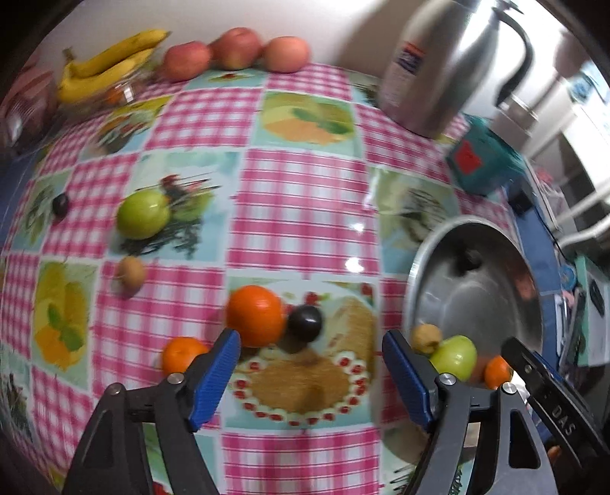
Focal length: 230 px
- Can I get the width of the orange located at (255, 313)? A rough figure will do.
- 4 cm
- What depth would a depth sensor at the camera report for the green apple located at (143, 213)? A rough figure will do.
- 14 cm
- need distance the steel bowl located at (471, 286) to the green apple located at (143, 213)
A rough figure will do.
- 31 cm
